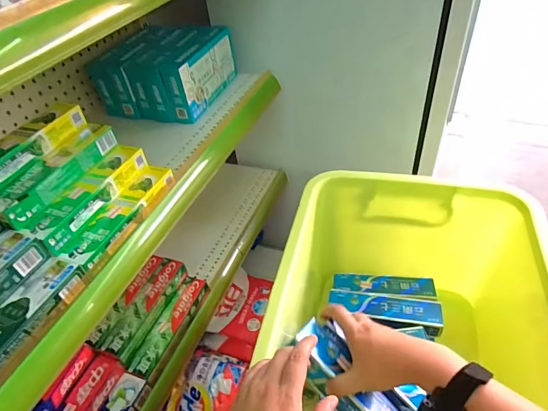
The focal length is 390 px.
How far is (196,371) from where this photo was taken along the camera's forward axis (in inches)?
36.65

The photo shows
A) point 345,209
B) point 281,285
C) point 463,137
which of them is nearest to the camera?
point 281,285

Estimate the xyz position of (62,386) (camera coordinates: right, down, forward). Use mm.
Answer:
(-327, 280, 595)

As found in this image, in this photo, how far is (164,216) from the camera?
59.6 centimetres

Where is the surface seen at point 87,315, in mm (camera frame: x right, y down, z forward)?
(-230, 135, 475)

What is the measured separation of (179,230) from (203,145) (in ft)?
1.59

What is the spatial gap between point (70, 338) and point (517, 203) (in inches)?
25.68

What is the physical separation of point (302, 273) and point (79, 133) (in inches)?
16.11

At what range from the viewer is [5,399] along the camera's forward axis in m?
0.39

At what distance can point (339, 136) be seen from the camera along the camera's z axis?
1.04 meters

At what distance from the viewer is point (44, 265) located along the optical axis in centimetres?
46.9

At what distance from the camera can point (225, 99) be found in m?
0.82

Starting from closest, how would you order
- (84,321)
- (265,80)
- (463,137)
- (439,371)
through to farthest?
(439,371)
(84,321)
(265,80)
(463,137)

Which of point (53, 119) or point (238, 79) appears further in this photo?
point (238, 79)

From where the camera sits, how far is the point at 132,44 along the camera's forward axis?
2.624 feet

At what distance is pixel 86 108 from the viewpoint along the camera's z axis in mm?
855

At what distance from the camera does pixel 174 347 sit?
0.69 m

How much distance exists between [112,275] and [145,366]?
229 mm

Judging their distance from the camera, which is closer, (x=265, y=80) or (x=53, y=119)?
(x=53, y=119)

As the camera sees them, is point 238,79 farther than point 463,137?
No

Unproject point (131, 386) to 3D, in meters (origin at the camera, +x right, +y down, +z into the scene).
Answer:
(-0.233, 0.297, 0.631)

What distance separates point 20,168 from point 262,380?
40.9cm

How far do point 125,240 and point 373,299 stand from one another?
451 mm
